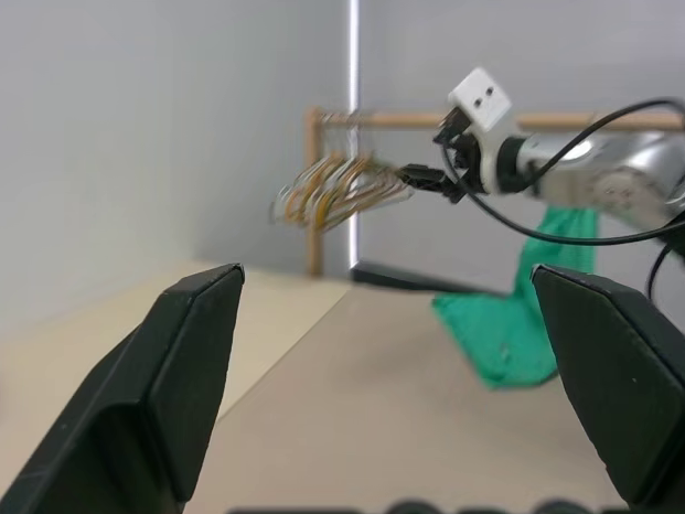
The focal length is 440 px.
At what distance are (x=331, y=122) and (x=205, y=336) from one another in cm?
77.3

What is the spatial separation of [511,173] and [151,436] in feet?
1.292

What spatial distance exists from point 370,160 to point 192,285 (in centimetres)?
75.9

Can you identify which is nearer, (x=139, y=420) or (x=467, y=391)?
(x=139, y=420)

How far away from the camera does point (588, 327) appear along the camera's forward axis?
82 millimetres

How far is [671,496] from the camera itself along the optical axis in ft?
0.206

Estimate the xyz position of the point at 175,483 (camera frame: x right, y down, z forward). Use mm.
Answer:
(-27, 37, 69)

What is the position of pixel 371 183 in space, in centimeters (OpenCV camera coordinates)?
(5.5, -14.1, 83.1)

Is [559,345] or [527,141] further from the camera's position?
[527,141]

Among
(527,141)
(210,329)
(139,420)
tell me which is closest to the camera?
(139,420)

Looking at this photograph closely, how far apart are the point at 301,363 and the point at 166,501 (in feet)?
1.604

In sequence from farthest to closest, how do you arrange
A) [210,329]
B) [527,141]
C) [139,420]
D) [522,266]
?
[522,266]
[527,141]
[210,329]
[139,420]

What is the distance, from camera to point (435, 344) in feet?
1.937

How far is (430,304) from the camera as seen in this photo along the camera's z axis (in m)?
0.716

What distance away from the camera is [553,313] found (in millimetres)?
98

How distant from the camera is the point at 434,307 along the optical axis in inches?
27.57

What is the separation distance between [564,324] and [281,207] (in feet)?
2.255

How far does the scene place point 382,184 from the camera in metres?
0.856

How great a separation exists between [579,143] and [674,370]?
1.150ft

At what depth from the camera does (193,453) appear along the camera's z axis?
0.074m

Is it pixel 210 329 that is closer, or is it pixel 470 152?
pixel 210 329

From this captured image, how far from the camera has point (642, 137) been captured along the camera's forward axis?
1.093 ft

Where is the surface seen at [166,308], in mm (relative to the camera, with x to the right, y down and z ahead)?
(-30, 9, 75)
